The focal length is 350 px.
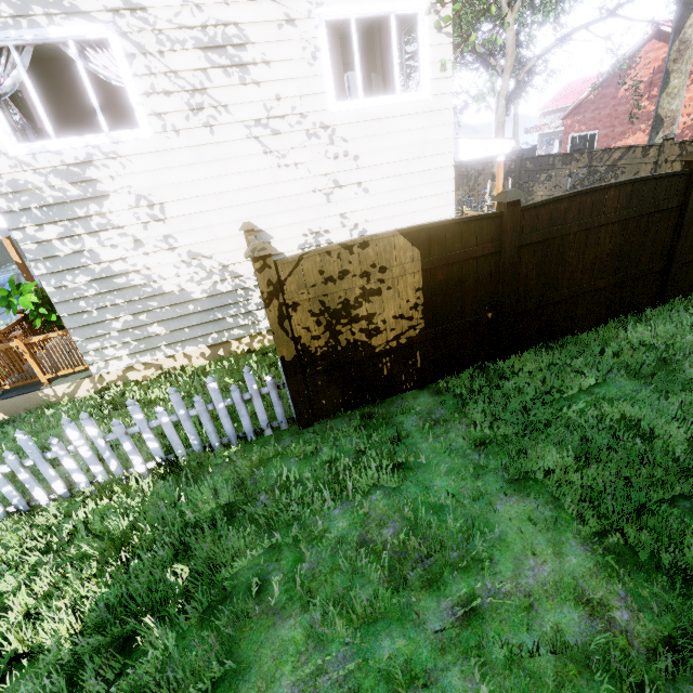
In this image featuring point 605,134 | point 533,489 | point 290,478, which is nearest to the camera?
point 533,489

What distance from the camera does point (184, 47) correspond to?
527cm

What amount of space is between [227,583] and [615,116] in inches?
1080

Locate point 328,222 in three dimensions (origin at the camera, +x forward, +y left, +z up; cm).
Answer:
(693, 36, 248)

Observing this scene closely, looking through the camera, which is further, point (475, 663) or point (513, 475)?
point (513, 475)

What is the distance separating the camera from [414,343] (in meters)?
4.98

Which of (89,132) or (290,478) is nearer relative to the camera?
(290,478)

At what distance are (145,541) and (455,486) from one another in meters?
3.36

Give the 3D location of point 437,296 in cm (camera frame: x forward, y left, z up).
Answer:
(479, -126, 70)

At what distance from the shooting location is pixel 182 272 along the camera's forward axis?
6.48m

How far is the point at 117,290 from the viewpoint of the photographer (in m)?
6.28

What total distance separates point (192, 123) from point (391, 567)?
22.4ft

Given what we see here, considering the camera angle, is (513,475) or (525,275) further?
(525,275)

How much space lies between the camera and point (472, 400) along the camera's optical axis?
15.6 feet

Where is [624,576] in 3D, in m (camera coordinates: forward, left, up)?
(2.63, -2.11, -1.74)

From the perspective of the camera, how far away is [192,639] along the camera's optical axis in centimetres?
281

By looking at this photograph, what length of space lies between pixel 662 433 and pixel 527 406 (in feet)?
4.36

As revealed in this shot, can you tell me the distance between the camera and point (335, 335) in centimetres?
455

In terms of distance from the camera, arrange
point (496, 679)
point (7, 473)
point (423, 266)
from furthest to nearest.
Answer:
point (7, 473) → point (423, 266) → point (496, 679)

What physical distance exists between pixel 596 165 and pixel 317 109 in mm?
12125

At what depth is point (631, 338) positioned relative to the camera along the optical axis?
18.0 feet

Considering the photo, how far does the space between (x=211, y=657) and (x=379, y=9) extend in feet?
28.7

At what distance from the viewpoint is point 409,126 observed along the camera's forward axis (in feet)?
21.9
